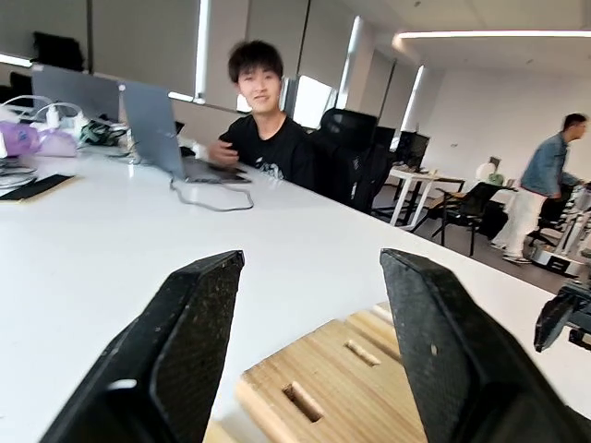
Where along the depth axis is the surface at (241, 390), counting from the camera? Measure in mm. 217 mm
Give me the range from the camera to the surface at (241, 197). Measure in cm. 77.6 cm
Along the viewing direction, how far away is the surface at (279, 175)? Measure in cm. 108.6 cm
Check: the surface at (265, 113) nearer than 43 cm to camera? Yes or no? no
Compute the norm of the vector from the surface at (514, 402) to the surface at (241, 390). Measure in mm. 206 mm
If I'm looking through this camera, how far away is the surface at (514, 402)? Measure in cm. 5.1 cm
